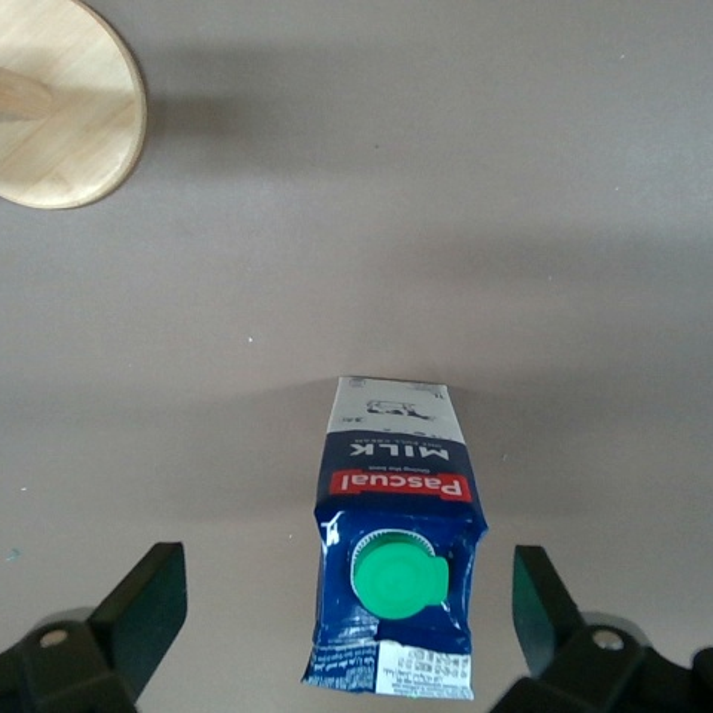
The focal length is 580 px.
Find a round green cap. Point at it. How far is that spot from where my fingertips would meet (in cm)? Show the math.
Where the fingertips would meet: pixel (348, 580), depth ≈ 16.4 cm
Round green cap: pixel (398, 580), depth ≈ 21.4 cm
Ahead = object depth − fingertip depth = 21.4 − 16.4 = 5.0 cm
Right of the fingertips ≈ 1.6 cm
Down from the fingertips ≈ 1.9 cm
Total distance = √(ahead² + right² + down²) = √(5.0² + 1.6² + 1.9²) = 5.6 cm
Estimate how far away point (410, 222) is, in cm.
37.6
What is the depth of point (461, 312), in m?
0.39
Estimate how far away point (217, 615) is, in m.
0.45
